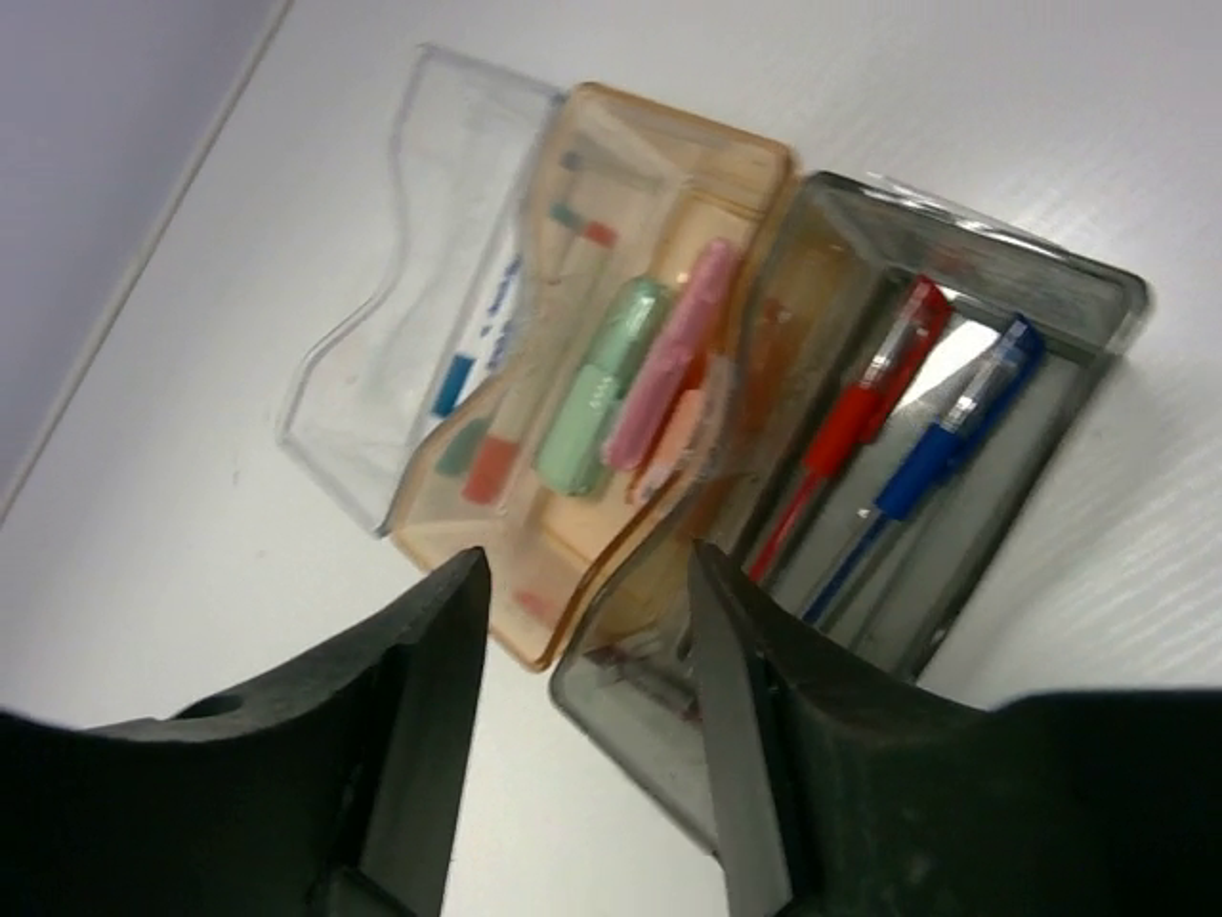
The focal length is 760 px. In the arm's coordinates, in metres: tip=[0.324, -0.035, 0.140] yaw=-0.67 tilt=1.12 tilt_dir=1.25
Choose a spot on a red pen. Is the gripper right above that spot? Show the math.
Red pen: pixel (863, 405)
Going straight down, the gripper lands at: (808, 561)
Gap right in the picture ≈ 0.024 m
Gap up in the picture ≈ 0.046 m
Picture right, in the arm's axes = (cos(yaw), sin(yaw)) = (cos(-0.67), sin(-0.67)) = (0.784, -0.621)
Picture up, in the arm's axes = (-sin(yaw), cos(yaw)) = (0.621, 0.784)
Move = gap right × picture right + gap up × picture up = 0.024 × (0.784, -0.621) + 0.046 × (0.621, 0.784) = (0.047, 0.021) m
Goal = tip + move = (0.324, -0.035) + (0.047, 0.021) = (0.371, -0.014) m
Distance to move = √(0.047² + 0.021²) = 0.051 m
Lined up (within 0.02 m)? 0.051 ≥ 0.02, so no
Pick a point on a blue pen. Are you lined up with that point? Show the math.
Blue pen: pixel (951, 438)
Going straight down, the gripper lands at: (808, 561)
Gap right in the picture ≈ 0.047 m
Gap up in the picture ≈ 0.034 m
Picture right, in the arm's axes = (cos(yaw), sin(yaw)) = (cos(-0.67), sin(-0.67)) = (0.784, -0.621)
Picture up, in the arm's axes = (-sin(yaw), cos(yaw)) = (0.621, 0.784)
Move = gap right × picture right + gap up × picture up = 0.047 × (0.784, -0.621) + 0.034 × (0.621, 0.784) = (0.058, -0.003) m
Goal = tip + move = (0.324, -0.035) + (0.058, -0.003) = (0.382, -0.038) m
Distance to move = √(0.058² + (-0.003)²) = 0.058 m
Lined up (within 0.02 m)? 0.058 ≥ 0.02, so no
